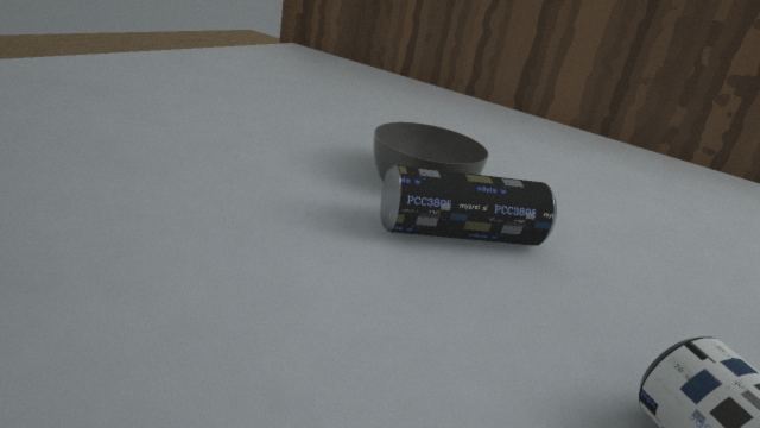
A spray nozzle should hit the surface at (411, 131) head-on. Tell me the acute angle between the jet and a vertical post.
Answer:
About 84 degrees.
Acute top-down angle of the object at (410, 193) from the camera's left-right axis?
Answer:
About 7 degrees.
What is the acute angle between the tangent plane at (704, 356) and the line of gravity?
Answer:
About 68 degrees.
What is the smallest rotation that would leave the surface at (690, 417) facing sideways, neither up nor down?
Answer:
About 9 degrees.
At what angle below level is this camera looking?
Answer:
About 26 degrees.
